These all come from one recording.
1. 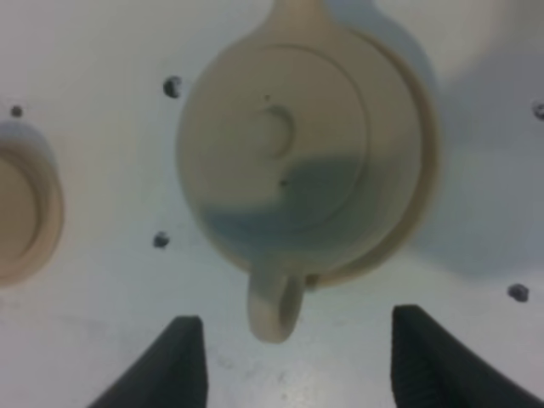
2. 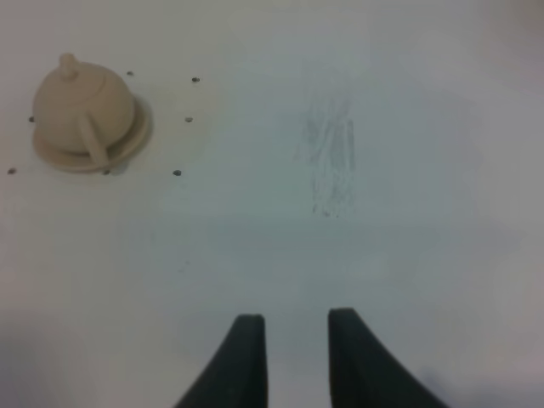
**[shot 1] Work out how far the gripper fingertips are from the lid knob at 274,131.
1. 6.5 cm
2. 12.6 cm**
1. 6.5 cm

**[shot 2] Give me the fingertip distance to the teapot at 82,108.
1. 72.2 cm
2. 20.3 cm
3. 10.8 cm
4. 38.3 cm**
4. 38.3 cm

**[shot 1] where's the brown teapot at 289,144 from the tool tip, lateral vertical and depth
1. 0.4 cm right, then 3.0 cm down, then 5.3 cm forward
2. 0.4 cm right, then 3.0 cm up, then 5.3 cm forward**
2. 0.4 cm right, then 3.0 cm up, then 5.3 cm forward

